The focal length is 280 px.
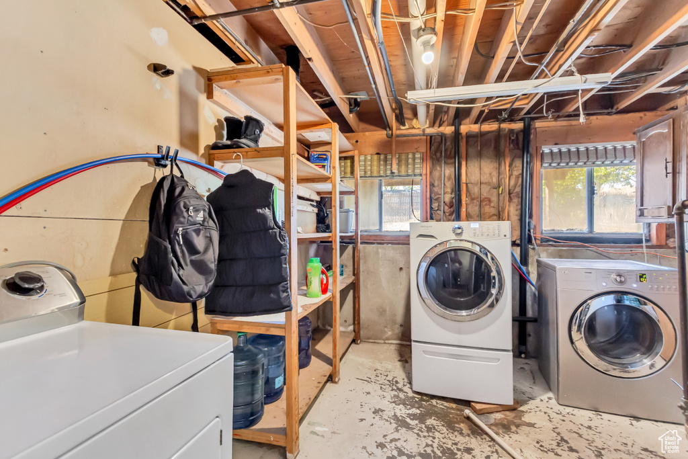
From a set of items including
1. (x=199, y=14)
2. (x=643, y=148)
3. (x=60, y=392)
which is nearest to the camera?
(x=60, y=392)

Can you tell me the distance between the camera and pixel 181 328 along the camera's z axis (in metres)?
1.34

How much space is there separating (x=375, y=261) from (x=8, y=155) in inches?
103

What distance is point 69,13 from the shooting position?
90cm

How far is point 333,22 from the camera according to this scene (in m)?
1.75

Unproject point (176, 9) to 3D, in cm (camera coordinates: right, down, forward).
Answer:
(-78, -103, 131)

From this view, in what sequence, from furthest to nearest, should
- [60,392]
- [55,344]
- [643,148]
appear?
[643,148]
[55,344]
[60,392]

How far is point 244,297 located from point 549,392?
2278mm

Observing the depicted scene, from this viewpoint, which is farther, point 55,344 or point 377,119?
point 377,119

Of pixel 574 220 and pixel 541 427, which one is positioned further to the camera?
pixel 574 220

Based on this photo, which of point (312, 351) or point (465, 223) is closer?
point (465, 223)

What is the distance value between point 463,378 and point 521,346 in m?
1.10

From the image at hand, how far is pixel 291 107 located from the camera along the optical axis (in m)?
1.37

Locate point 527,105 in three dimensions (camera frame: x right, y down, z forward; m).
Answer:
(1.58, -1.06, 2.41)

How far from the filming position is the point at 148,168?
46.4 inches

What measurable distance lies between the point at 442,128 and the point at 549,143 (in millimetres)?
1018

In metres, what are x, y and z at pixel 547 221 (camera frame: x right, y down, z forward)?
(2.02, -0.08, 2.78)

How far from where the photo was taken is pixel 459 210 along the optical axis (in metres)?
2.78

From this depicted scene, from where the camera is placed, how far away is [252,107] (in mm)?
1785

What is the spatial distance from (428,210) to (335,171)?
126 cm

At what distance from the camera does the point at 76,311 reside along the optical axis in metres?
0.83

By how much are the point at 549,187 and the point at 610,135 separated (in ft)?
2.13

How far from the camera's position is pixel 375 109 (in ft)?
9.89
